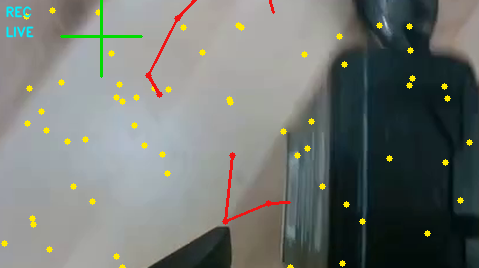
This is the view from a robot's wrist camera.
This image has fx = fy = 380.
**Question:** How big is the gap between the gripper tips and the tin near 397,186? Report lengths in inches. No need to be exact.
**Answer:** 2

